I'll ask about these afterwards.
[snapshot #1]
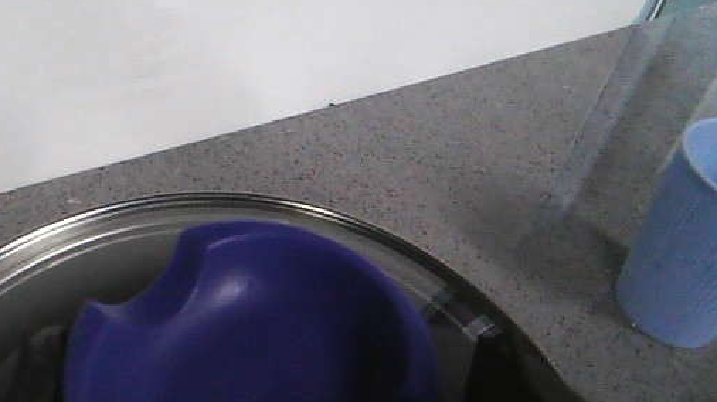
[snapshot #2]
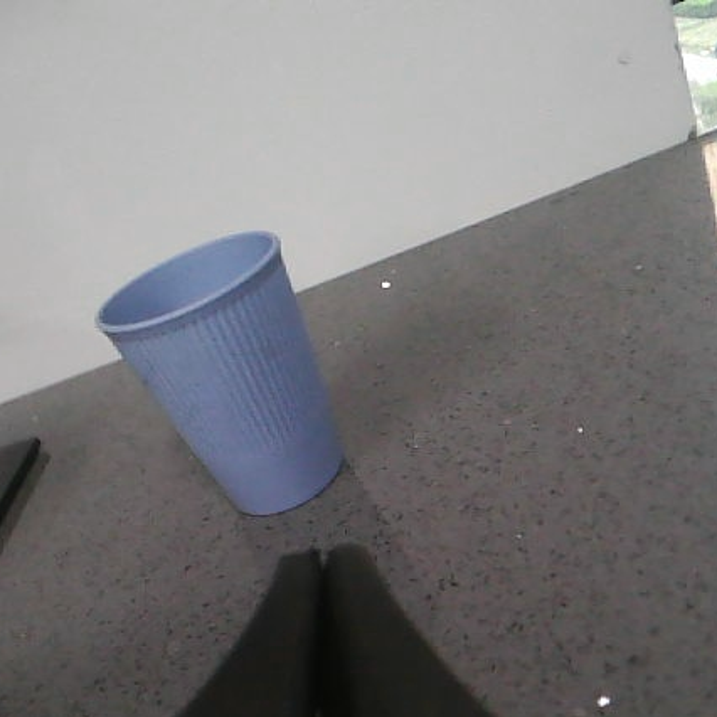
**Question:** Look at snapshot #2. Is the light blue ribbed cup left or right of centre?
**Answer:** Left.

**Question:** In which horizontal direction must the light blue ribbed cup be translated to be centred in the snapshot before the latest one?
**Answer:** Left.

